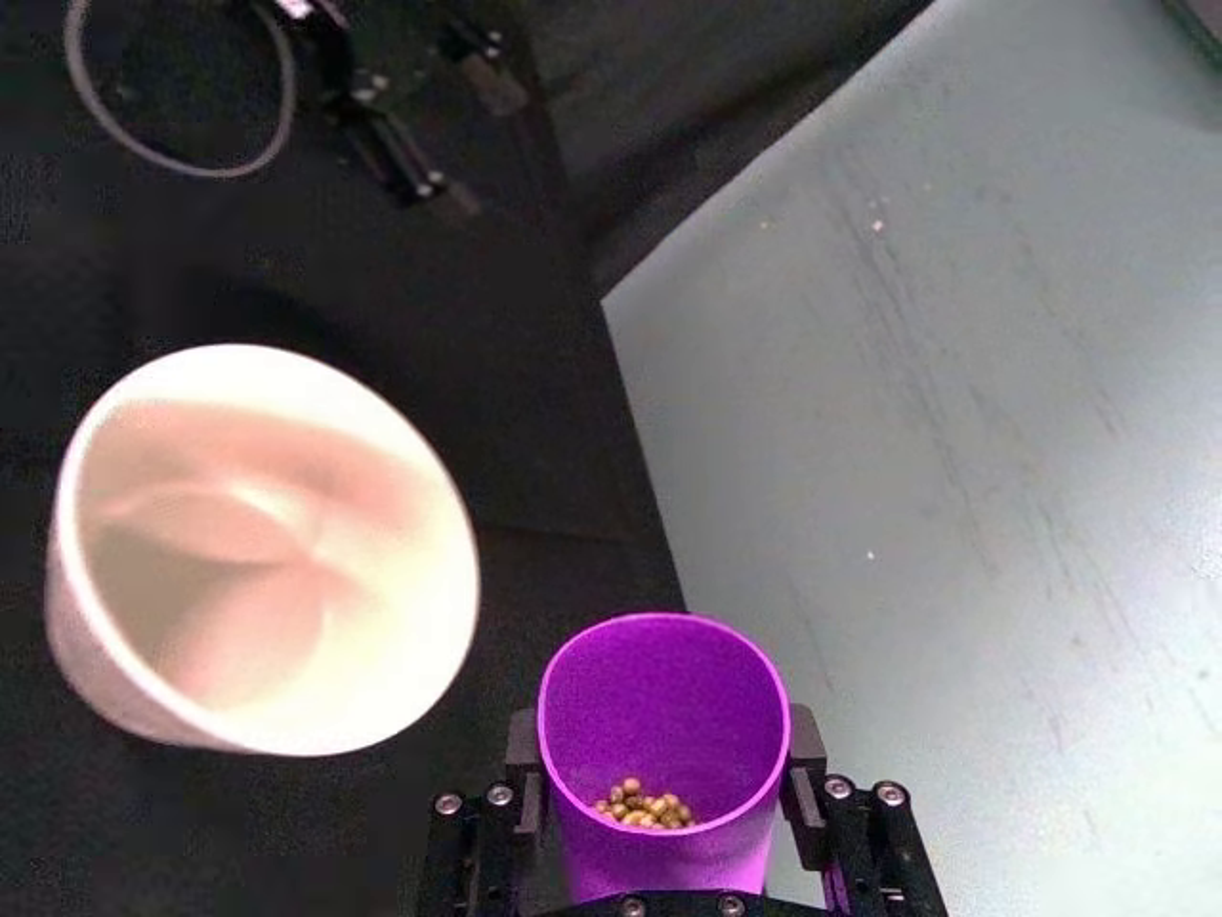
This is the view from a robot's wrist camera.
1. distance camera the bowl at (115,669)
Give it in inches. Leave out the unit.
7.2
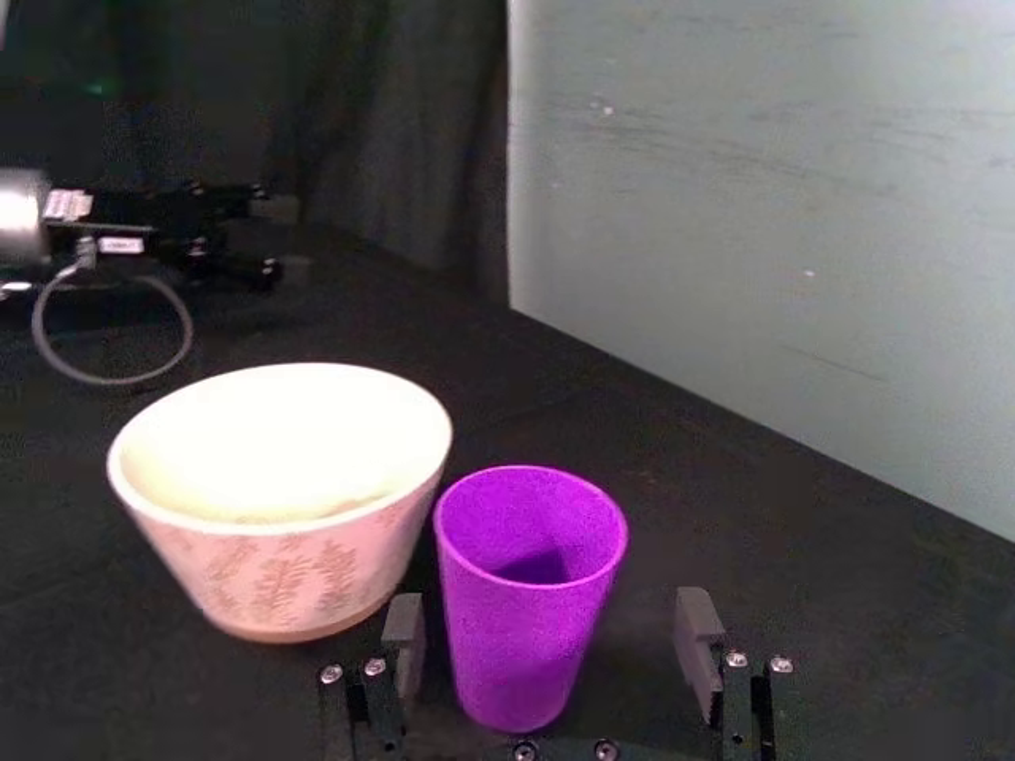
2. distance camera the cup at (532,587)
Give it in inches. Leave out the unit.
7.1
